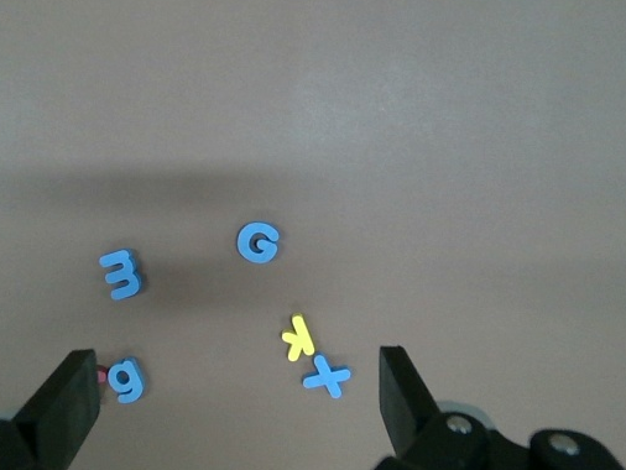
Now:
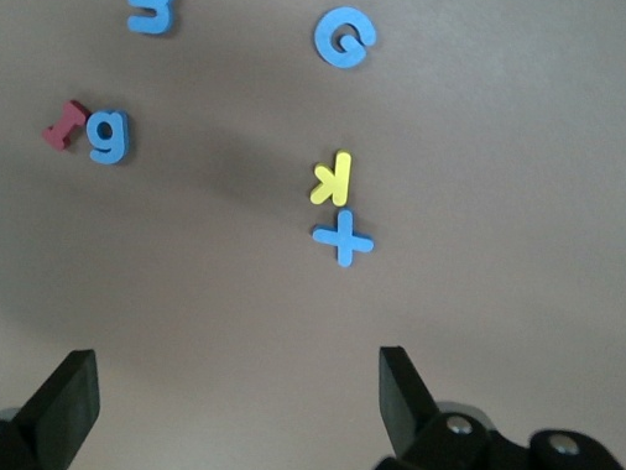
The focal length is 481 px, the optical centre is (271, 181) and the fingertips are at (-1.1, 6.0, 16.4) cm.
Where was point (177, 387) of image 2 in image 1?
out of view
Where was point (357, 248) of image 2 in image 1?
[340, 379]
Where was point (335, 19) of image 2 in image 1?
[247, 233]
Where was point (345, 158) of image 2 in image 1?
[299, 319]
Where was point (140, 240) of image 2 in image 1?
[179, 448]
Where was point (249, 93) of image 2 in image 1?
[212, 305]
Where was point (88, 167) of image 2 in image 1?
[119, 409]
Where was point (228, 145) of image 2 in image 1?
[214, 347]
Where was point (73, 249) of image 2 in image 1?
out of view
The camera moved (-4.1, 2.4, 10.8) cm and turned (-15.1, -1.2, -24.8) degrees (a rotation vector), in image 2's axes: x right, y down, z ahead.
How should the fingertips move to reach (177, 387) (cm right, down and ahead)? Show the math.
Same point in image 1: out of view, so can't triangulate
Estimated depth ≈ 35.6 cm
Right of the camera ≈ -7.0 cm
Down from the camera ≈ 15.4 cm
Offset = (right, down, depth) - fingertips = (-7.0, 15.4, 35.6) - (-1.1, 6.0, 16.4) = (-5.9, 9.4, 19.2) cm
Would closing now pinch that exact spot? no
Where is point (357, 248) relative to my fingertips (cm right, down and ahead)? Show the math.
Same point in image 1: (340, 379)
Lens distortion: small
Corrected for the turn = (340, 379) rotated by (15.1, 1.2, 24.8) degrees = (287, 258)
Shift in x = 287 - 357 = -70 px
Pixels from centre = 287 - 271 = 16 px
Depth = (focal length · move right - pixels from centre · move ahead) / shift = (481 · (-4.1) - 16 · 10.8) / (-70) = (-1972.1 - 172.8) / (-70) = -2144.9 / (-70) = 30.6 cm
Right of the camera = (x - centre x) · depth / focal length = (357 - 271) · 30.6 / 481 = 5.5 cm
Down from the camera = (y - centre y) · depth / focal length = (248 - 181) · 30.6 / 481 = 4.3 cm
Offset = (right, down, depth) - fingertips = (5.5, 4.3, 30.6) - (-1.1, 6.0, 16.4) = (6.6, -1.7, 14.2) cm
Would closing now pinch that exact spot? no
